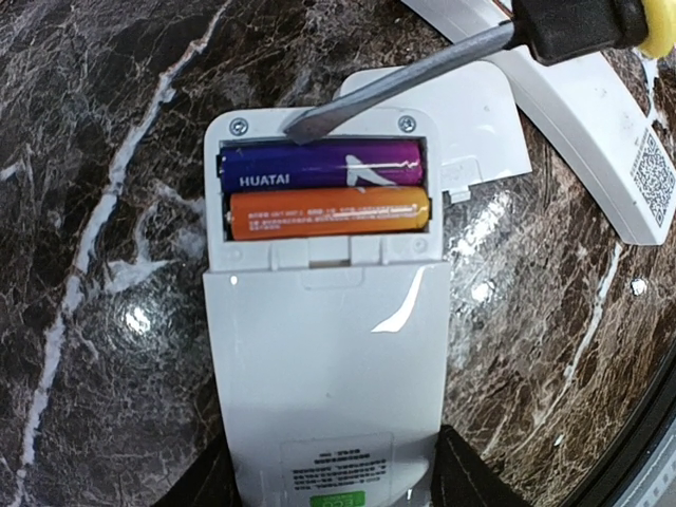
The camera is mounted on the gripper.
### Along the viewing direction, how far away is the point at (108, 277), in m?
~0.088 m

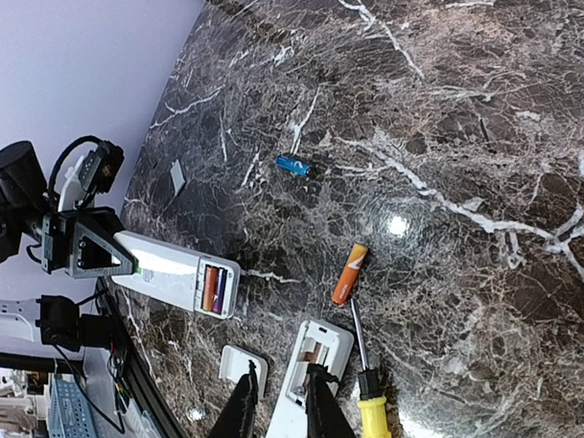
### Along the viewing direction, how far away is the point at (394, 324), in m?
~0.196 m

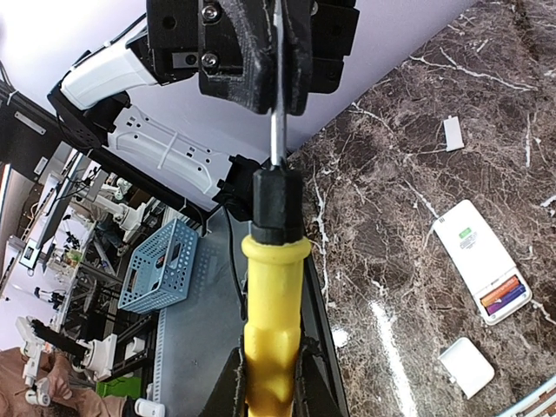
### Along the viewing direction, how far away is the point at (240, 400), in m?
~0.062 m

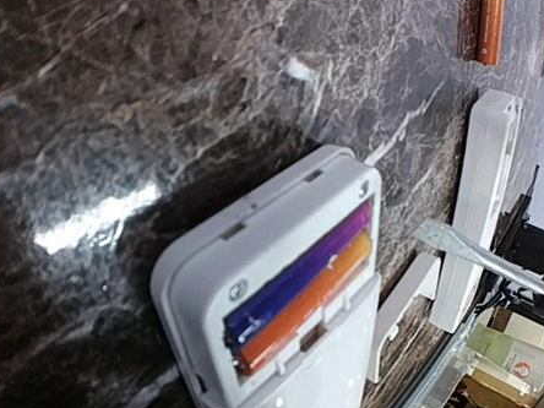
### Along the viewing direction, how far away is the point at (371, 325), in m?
~0.113 m

